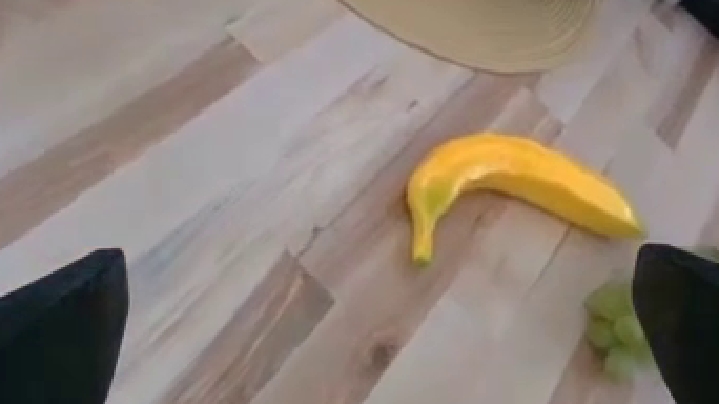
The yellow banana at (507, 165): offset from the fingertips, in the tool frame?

Right: 0.108 metres, down: 0.095 metres, forward: 0.311 metres

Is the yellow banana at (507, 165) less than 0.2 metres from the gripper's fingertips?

Nope

